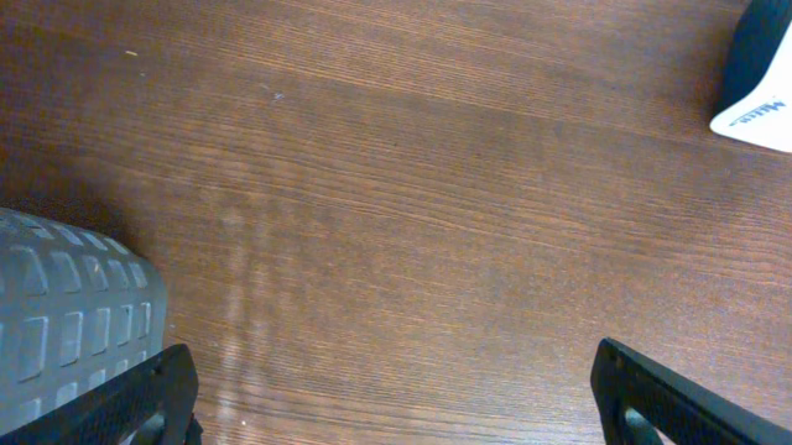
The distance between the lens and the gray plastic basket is 20 centimeters.
